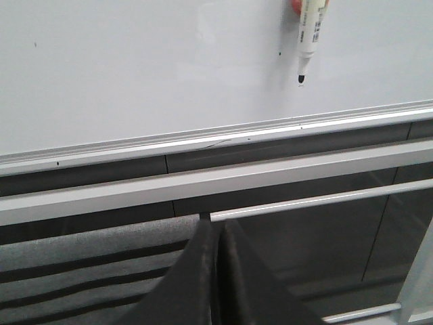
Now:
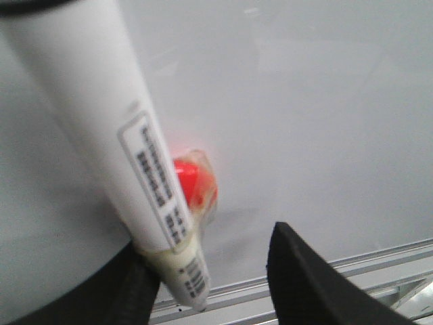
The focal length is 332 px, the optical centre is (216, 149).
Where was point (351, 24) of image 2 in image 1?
out of view
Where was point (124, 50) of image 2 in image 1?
out of view
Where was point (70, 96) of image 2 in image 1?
out of view
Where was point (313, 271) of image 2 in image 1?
on the gripper
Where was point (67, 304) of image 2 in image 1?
on the gripper
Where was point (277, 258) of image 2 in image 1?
on the gripper
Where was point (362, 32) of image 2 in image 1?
out of view
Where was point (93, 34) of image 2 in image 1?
out of view
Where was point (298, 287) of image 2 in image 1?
on the gripper
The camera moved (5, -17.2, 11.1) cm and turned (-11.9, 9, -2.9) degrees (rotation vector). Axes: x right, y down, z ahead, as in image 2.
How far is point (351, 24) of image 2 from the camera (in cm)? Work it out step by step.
In image 1: out of view, so can't triangulate
Estimated depth ≈ 9.8 cm
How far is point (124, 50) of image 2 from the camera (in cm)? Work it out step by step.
In image 1: out of view, so can't triangulate
Estimated depth ≈ 6.4 cm
